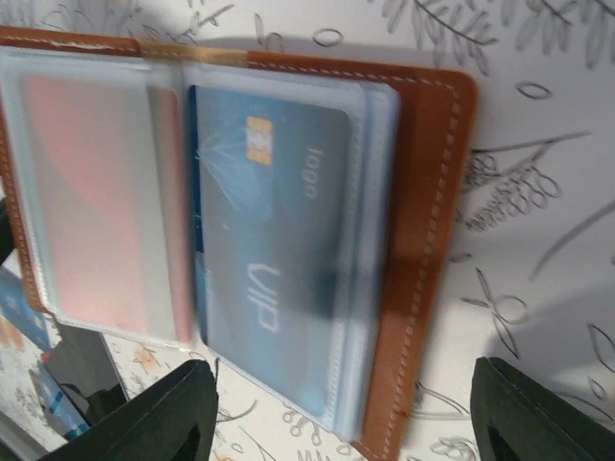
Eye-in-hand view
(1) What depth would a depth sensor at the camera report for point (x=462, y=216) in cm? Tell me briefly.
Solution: 8.6cm, roughly.
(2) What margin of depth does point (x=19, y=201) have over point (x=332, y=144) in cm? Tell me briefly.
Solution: Close to 6.1cm.
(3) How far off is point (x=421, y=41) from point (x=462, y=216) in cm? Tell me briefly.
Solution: 3.7cm or so.
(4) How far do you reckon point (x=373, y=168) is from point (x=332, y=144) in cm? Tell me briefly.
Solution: About 1.0cm, straight-line.
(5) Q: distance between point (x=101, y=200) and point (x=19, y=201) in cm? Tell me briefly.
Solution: approx 3.7cm
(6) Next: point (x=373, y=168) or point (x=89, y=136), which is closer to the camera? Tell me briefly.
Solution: Should be point (x=373, y=168).
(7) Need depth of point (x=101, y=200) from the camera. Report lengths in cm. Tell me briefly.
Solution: Its depth is about 13.6cm.
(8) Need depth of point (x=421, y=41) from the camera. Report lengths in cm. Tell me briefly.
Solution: 8.1cm from the camera.
